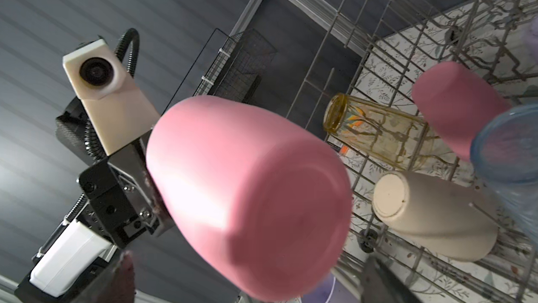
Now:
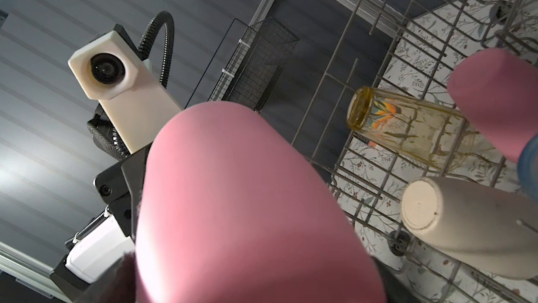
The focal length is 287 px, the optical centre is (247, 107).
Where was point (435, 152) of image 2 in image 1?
[400, 154]
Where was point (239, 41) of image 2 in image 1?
[219, 51]
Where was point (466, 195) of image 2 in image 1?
[428, 185]
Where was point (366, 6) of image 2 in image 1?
[339, 26]
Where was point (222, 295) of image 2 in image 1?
moved
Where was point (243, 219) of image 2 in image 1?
moved
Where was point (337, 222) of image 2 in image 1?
moved
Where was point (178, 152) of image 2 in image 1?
moved
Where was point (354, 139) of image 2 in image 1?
hidden
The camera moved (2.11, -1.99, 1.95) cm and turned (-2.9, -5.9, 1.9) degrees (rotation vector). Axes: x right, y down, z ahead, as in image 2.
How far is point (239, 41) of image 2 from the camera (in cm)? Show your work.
In image 1: (219, 51)
Lens distortion: small
With the camera's turn undone = (219, 51) rotated by (2.9, 5.9, -1.9) degrees = (246, 37)
Parallax in x = 246 − 239 = 7 px, too small to triangulate
Depth by eye ≈ 79.2 cm
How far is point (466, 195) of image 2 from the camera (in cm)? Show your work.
In image 1: (428, 185)
Lens distortion: small
With the camera's turn undone = (428, 185) rotated by (2.9, 5.9, -1.9) degrees = (472, 168)
Parallax in y = 168 − 195 = -27 px
Pixels from centre = 168 − 107 = 61 px
Depth = (focal length × move down − pixels from centre × move ahead) / parallax = (287 × (-1.99) − 61 × 1.95) / (-27) = (-571.13 − 118.95) / (-27) = -690.08 / (-27) = 25.6 cm
